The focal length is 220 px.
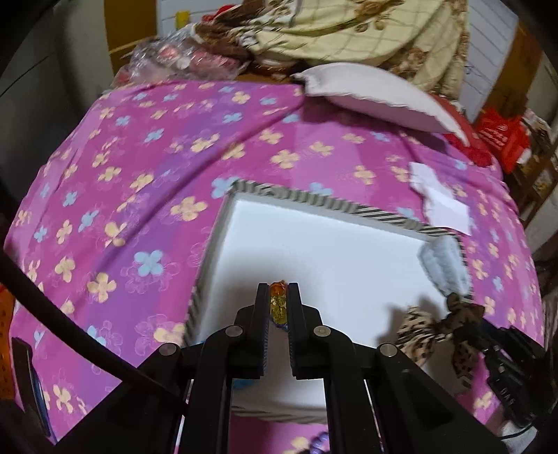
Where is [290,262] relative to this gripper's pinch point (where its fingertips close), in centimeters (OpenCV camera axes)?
(1.2, -0.5, 10.0)

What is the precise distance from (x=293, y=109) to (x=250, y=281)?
14.31 inches

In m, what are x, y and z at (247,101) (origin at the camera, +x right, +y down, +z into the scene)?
(-0.071, -0.295, 0.405)

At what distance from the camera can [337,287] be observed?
222 mm

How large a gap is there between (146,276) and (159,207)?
0.09 m

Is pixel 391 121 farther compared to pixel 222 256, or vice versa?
pixel 391 121

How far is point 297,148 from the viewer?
33.2 cm

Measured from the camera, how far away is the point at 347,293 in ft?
0.72

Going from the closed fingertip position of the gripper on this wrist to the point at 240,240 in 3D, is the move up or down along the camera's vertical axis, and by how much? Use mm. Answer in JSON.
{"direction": "up", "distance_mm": 29}

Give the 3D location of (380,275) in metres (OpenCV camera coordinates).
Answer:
(0.121, 0.049, 0.234)

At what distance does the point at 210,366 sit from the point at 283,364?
15.1 cm

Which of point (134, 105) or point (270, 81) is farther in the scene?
point (270, 81)

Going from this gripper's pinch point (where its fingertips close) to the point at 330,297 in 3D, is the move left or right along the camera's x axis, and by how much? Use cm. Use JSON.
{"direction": "right", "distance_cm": 5.4}

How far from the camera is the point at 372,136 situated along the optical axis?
15.48 inches

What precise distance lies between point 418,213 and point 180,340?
14.80 inches

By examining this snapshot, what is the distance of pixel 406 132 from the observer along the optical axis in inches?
16.64

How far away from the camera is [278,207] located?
262 millimetres

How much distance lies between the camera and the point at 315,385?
0.554 ft

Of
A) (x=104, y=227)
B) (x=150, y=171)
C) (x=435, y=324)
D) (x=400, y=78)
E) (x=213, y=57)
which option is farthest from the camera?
(x=213, y=57)

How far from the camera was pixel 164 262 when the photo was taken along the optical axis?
0.21 m

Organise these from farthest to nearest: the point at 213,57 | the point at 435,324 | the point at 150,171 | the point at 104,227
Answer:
the point at 213,57 > the point at 150,171 > the point at 104,227 > the point at 435,324

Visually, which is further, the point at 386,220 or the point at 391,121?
the point at 391,121

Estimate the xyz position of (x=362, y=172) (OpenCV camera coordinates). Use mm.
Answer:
(138, -102, 325)

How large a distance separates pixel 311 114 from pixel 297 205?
0.27 meters

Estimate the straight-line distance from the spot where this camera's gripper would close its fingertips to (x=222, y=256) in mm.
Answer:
112

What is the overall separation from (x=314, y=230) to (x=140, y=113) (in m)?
0.47

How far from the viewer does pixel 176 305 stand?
19.5 centimetres
